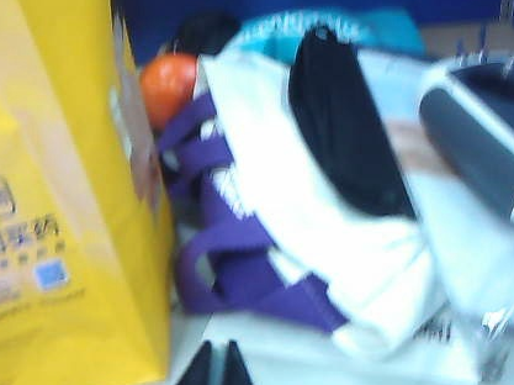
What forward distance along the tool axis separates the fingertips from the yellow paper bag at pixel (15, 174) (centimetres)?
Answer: 12.4 cm more.
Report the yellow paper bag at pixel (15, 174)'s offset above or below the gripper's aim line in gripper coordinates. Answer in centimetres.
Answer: It's 5.4 cm down in the gripper's frame.
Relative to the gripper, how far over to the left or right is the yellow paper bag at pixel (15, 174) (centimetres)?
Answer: Probably 9.9 cm left.
